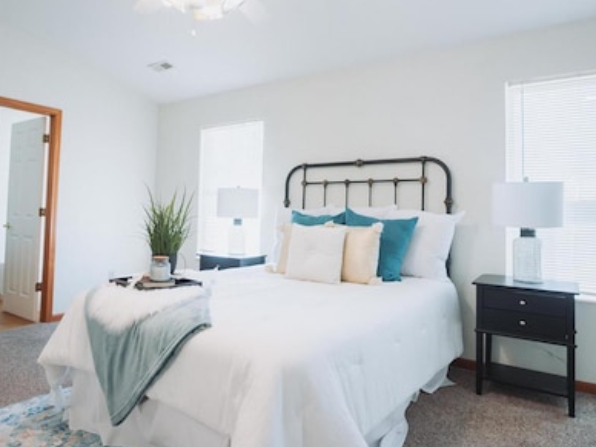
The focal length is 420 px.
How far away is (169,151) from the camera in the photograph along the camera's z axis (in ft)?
17.5

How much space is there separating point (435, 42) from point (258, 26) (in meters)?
1.46

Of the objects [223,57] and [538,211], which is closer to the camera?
[538,211]

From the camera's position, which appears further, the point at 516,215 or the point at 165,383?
the point at 516,215

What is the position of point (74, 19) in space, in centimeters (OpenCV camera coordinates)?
(-208, -191, 375)

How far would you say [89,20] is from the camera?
3.75 metres

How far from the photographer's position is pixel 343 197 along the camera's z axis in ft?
12.8

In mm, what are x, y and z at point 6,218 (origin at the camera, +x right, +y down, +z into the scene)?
(-3539, -73, 5058)

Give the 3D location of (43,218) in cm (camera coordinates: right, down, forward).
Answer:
(-267, -6, 438)

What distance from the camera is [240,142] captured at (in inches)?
187

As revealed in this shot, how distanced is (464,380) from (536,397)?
0.45m

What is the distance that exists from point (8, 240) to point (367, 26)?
4514 millimetres

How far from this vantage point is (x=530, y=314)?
8.71ft

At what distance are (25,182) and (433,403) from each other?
4.60 meters

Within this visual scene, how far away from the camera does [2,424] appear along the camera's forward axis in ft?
7.60

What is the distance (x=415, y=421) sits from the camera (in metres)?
2.46

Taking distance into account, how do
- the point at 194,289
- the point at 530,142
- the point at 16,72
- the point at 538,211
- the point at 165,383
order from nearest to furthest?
the point at 165,383
the point at 194,289
the point at 538,211
the point at 530,142
the point at 16,72

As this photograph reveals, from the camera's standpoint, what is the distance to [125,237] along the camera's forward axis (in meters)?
5.13

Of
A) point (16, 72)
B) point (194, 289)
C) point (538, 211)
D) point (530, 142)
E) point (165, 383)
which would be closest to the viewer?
point (165, 383)

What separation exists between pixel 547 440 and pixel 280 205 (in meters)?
2.89

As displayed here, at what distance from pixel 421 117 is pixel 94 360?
2928 millimetres

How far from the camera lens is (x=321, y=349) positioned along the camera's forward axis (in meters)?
1.59
